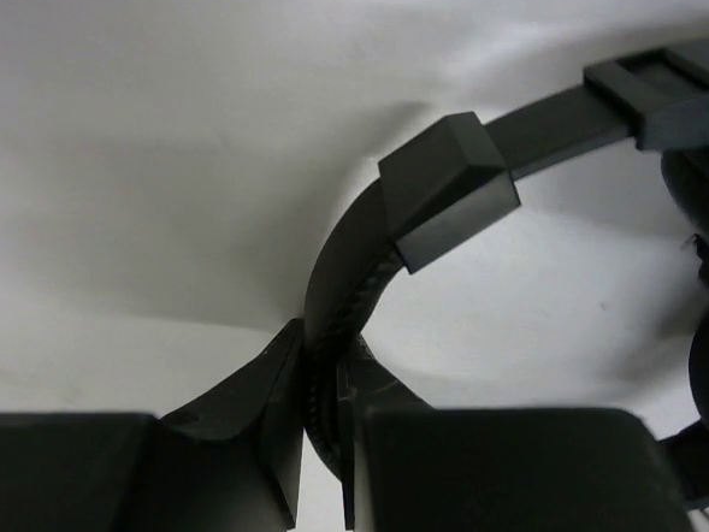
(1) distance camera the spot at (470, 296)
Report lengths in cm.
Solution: 15.7
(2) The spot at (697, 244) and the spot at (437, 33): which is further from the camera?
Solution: spot at (697, 244)
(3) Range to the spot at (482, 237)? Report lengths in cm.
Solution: 14.4
